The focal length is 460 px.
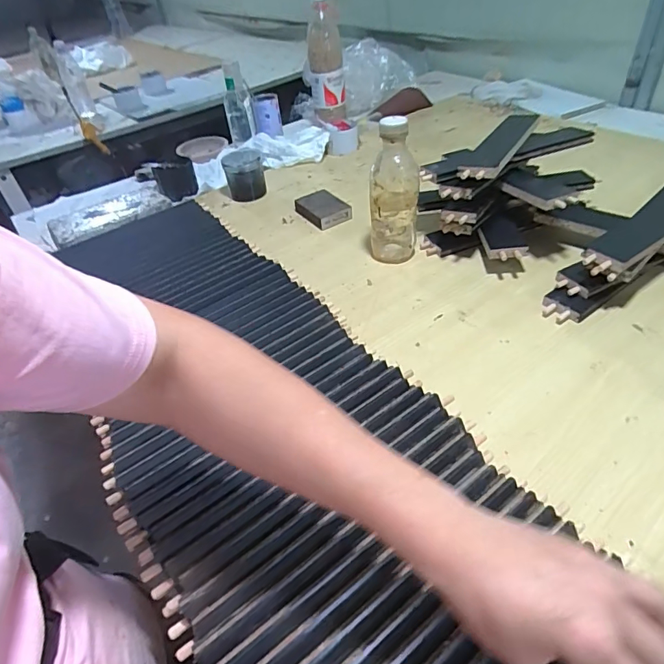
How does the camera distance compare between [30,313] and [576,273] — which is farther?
[576,273]

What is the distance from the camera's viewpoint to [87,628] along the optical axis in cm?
31.7

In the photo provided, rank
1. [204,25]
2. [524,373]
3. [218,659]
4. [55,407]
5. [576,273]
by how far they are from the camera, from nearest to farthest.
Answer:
[55,407]
[218,659]
[524,373]
[576,273]
[204,25]

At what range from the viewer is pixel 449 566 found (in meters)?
0.25

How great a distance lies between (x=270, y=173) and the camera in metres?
1.09

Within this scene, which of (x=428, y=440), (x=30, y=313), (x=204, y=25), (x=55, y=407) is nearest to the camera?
(x=30, y=313)

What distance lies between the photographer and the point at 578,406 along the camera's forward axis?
0.51 m

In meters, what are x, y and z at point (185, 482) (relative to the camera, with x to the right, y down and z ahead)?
(-0.137, 0.140, 0.427)

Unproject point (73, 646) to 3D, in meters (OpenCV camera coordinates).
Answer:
(-0.170, 0.208, 0.299)

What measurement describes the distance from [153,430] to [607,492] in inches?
17.61

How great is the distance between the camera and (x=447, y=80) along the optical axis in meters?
1.57

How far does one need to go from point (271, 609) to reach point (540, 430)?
32.5 centimetres

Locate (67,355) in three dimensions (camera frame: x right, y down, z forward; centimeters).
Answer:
(-13.5, 1.2, 23.5)

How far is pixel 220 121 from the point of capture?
141.3 centimetres

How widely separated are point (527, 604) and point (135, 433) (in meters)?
0.39

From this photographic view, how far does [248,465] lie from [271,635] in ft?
0.44

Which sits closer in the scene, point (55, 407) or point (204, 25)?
point (55, 407)

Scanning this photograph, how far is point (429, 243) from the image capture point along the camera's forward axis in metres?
0.77

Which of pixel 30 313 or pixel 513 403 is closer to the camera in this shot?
pixel 30 313

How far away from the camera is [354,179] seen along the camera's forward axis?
3.235ft

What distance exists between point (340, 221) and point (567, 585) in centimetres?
71.3

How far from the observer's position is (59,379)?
239 millimetres

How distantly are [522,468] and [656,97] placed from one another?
115.2 centimetres
